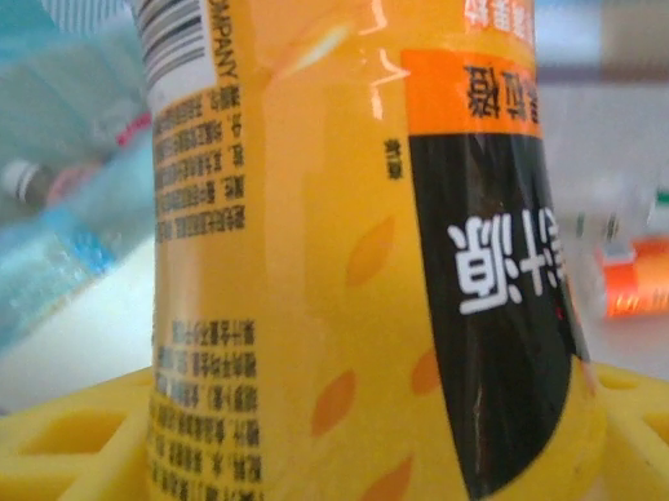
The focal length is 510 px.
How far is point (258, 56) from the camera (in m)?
0.053
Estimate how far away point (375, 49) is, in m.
0.053
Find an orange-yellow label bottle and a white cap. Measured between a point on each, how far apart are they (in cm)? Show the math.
Orange-yellow label bottle: pixel (368, 340), depth ≈ 5.1 cm
White cap: pixel (16, 178), depth ≈ 39.4 cm
Difference in the image plane ≈ 28.8 cm
Depth difference = 39.4 − 5.1 = 34.3 cm
Straight-line distance = √(difference in the image plane² + depth difference²) = √(28.8² + 34.3²) = 44.8 cm
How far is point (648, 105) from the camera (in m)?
0.603
